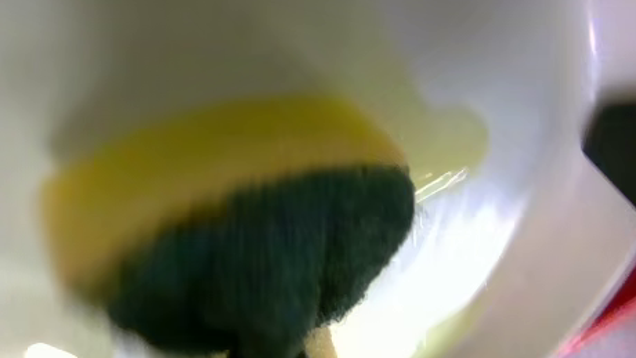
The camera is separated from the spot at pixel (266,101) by 8.0 cm.
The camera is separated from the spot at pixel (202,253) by 7.8 cm.
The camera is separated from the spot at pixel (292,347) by 8.0 cm.
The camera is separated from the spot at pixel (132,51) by 6.8 cm.
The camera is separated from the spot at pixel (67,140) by 7.1 cm.
